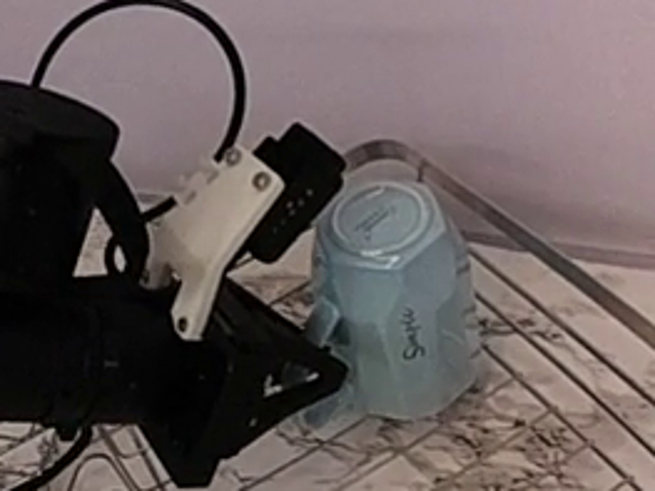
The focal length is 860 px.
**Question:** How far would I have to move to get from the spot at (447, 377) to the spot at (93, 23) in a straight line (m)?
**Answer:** Around 0.391 meters.

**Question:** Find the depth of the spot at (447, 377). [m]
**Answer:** Around 0.447 meters.

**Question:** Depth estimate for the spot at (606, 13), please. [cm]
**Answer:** Around 45.1 centimeters.

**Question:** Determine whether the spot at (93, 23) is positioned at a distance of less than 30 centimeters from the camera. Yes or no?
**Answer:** No.

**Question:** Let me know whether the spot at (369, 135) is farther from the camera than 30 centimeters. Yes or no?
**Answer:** Yes.

